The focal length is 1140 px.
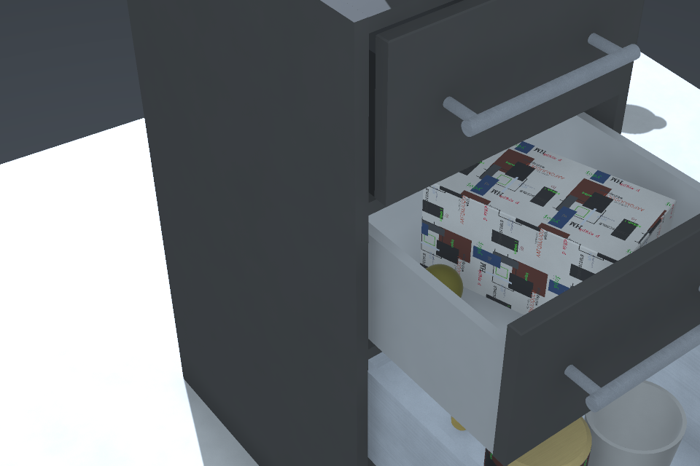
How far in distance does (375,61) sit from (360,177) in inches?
3.11

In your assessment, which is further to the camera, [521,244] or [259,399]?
[259,399]

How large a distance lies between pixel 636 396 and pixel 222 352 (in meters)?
0.397

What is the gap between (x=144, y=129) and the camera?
1.563 m

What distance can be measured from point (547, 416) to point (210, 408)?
0.505 metres

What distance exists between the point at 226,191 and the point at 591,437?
340mm

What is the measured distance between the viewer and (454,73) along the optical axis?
716mm

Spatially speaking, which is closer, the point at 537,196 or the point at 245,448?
the point at 537,196

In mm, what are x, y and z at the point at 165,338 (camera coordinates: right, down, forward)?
(-203, 116, 1253)

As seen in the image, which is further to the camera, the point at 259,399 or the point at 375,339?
the point at 259,399

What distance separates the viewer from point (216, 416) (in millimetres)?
1164

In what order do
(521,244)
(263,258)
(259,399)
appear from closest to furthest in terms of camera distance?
(521,244)
(263,258)
(259,399)

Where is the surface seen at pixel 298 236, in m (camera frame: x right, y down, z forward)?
(-0.038, 0.002, 0.831)

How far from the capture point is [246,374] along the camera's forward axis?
104.0 centimetres

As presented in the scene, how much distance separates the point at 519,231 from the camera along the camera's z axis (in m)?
0.815

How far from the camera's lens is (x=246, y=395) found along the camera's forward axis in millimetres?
1063

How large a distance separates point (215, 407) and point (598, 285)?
55.5cm

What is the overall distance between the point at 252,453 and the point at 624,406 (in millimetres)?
404

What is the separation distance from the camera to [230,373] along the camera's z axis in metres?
1.078

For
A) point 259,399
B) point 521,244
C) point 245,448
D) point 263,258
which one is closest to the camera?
point 521,244

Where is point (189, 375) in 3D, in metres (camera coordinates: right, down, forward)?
(-0.167, 0.148, 1.183)

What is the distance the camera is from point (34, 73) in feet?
10.860

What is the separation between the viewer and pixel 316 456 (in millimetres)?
980
